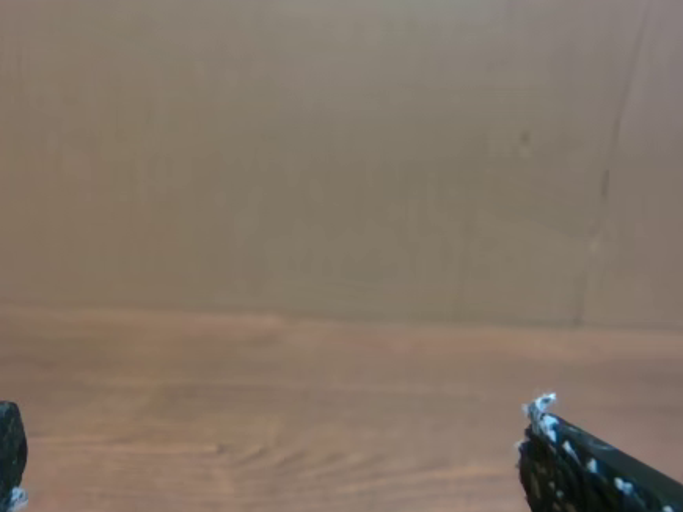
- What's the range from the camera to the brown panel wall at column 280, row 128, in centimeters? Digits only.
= 58.2
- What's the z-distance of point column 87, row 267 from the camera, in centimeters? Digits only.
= 62.9
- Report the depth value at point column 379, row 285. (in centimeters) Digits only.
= 64.5
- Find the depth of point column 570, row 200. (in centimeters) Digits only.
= 61.9
